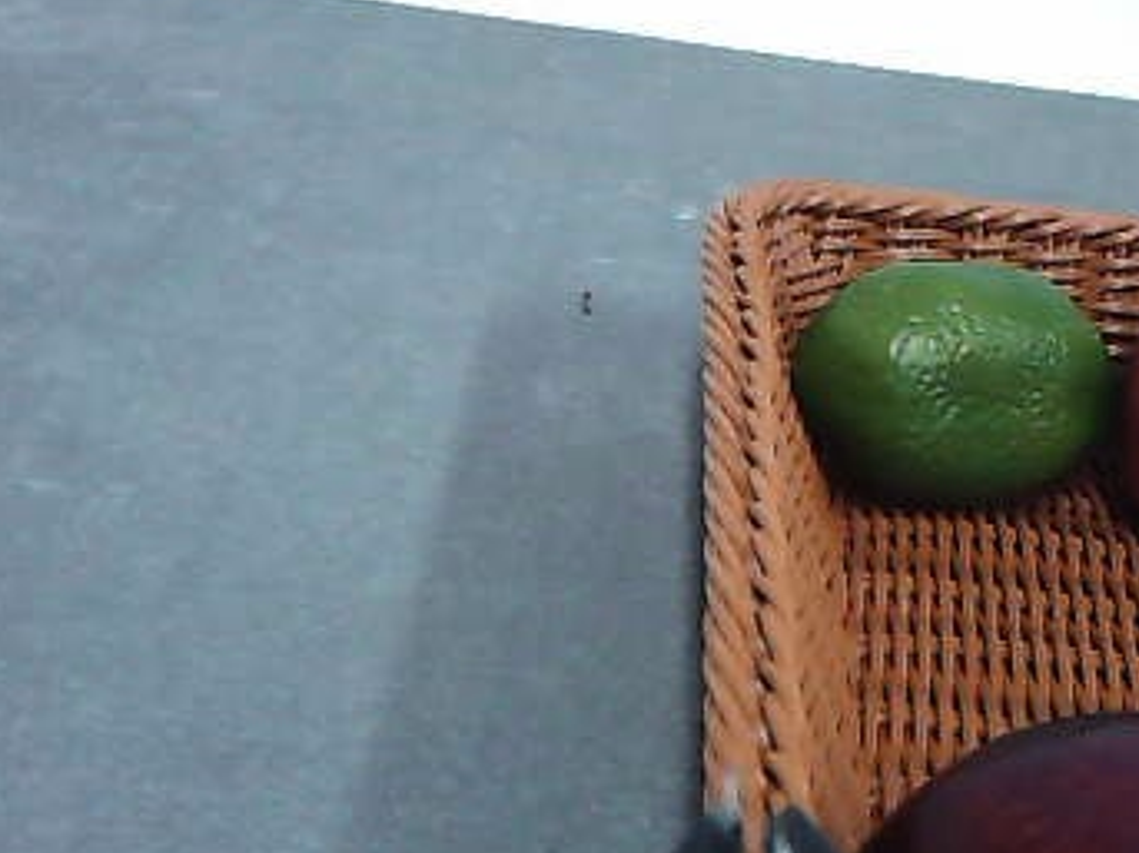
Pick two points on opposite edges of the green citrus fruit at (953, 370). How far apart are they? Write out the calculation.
Actual size ≈ 5.9 cm
Opposite edges: (953, 260), (953, 506)
Apparent size = 506 - 260 = 246 px
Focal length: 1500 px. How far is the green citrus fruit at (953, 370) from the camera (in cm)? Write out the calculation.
Distance from the camera = focal length · actual size / apparent size = 1500 · 5.9 / 246 = 36.0 cm
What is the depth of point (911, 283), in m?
0.354
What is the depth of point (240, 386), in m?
0.399
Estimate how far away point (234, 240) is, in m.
0.470
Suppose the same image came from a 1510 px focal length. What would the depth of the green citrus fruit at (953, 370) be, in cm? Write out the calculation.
Distance from the camera = focal length · actual size / apparent size = 1510 · 5.9 / 246 = 36.2 cm
